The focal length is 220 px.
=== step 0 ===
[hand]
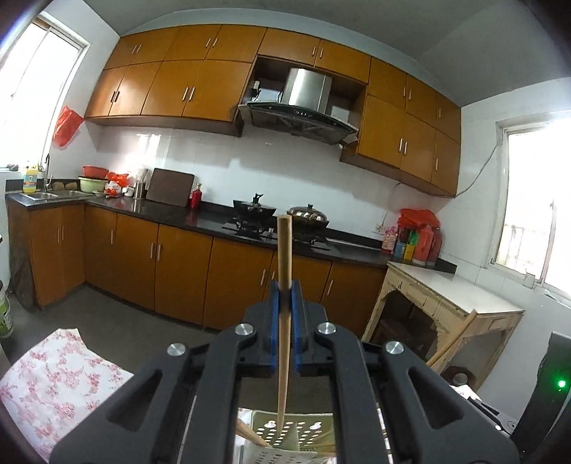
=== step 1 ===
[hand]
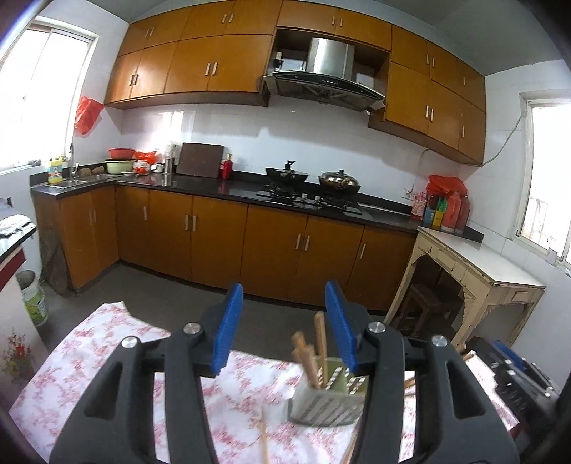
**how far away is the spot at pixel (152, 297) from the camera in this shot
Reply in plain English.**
In camera coordinates, the spot at pixel (152, 297) has a depth of 1.32 m.

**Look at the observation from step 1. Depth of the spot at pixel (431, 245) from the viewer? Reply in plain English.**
From the look of it, the spot at pixel (431, 245) is 1.11 m from the camera.

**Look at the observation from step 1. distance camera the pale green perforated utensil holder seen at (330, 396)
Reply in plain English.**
Looking through the camera, the pale green perforated utensil holder seen at (330, 396) is about 0.23 m away.

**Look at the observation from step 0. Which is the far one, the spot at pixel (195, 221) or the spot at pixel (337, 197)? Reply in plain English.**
Of the spot at pixel (195, 221) and the spot at pixel (337, 197), the one with the larger depth is the spot at pixel (337, 197).

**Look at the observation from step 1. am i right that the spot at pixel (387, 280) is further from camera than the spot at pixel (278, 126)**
No.

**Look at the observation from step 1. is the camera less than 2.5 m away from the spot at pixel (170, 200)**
Yes.

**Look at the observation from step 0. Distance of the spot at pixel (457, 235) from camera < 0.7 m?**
No.

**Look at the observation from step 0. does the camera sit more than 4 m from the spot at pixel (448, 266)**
No.

